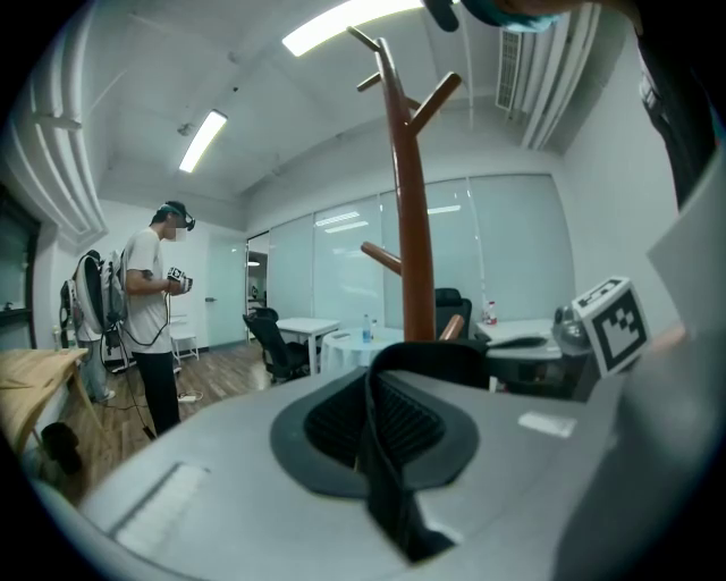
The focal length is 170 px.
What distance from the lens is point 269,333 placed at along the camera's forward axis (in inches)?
57.51

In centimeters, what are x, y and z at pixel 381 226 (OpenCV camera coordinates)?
(20.7, -74.4, 209.1)

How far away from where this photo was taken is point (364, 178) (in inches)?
87.30

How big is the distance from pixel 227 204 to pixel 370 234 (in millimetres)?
3428

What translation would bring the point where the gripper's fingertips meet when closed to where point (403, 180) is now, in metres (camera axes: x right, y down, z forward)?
(0.031, -0.161, 0.049)

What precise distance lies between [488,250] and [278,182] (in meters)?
3.848

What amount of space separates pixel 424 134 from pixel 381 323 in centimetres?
266.7

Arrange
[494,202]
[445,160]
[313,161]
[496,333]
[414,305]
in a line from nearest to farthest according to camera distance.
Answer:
[414,305], [496,333], [494,202], [445,160], [313,161]

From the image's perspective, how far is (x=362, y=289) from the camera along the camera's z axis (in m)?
2.159

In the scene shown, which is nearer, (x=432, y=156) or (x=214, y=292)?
(x=432, y=156)

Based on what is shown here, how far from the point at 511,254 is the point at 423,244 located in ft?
6.779

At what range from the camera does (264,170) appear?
8.758 ft

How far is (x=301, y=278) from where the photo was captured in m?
2.599

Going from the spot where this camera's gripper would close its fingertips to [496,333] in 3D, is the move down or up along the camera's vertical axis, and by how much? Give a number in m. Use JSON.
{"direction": "down", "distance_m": 0.333}

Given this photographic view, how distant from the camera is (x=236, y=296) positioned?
3.278m

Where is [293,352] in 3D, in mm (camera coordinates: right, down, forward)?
(-806, 753, 1764)

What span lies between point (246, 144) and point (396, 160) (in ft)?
10.964

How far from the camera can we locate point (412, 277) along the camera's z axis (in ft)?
0.507

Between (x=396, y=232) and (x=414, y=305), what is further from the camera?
(x=396, y=232)

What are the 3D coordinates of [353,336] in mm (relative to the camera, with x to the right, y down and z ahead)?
(-106, 458, 1490)

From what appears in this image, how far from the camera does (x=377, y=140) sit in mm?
2153

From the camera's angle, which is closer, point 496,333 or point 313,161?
point 496,333

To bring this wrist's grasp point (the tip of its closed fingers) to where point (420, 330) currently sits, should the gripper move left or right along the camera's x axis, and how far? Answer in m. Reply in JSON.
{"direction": "right", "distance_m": 0.043}

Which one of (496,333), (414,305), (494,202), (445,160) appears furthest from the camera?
(445,160)

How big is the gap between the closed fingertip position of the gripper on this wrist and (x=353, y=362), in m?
1.198

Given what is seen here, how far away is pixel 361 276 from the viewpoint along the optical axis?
217.5 centimetres

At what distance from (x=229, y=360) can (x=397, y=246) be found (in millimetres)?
3328
